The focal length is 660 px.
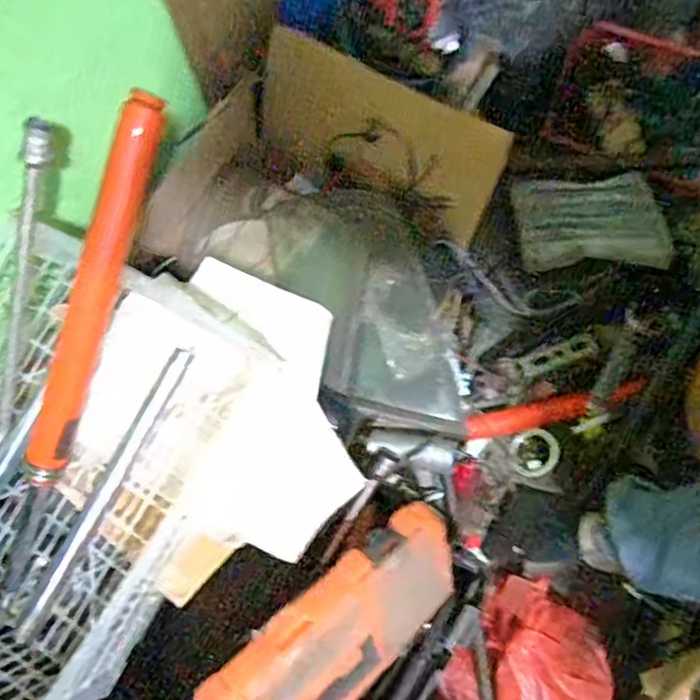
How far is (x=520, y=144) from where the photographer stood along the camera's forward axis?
107.8 cm

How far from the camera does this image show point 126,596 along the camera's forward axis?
0.71 metres

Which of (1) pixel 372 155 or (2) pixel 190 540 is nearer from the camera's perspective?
(2) pixel 190 540

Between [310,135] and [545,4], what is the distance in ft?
1.41

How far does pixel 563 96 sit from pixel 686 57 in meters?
0.22

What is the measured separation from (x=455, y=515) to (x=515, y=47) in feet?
2.37

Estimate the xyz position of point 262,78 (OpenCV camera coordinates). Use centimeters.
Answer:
(-11.9, -36.7, 88.7)

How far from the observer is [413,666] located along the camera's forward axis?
2.510ft

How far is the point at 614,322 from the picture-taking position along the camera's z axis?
0.98 meters

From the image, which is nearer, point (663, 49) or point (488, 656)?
point (488, 656)

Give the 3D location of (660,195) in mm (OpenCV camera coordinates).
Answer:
(469, -234, 993)

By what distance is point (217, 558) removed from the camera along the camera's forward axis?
0.75 metres

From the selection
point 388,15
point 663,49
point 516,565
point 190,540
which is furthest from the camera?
point 663,49

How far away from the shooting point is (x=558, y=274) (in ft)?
3.26

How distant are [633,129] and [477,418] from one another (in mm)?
574

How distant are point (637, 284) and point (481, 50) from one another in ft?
1.36

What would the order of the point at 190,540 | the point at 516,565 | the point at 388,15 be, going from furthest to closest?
the point at 516,565 → the point at 388,15 → the point at 190,540

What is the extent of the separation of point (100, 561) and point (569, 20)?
1.01m

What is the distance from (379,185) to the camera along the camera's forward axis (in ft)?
3.00

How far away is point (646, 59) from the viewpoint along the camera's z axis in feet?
3.58

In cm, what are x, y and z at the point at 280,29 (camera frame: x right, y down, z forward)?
(-9.2, -42.1, 86.3)

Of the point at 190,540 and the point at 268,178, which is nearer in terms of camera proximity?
the point at 190,540

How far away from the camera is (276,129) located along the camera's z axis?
89.8 centimetres
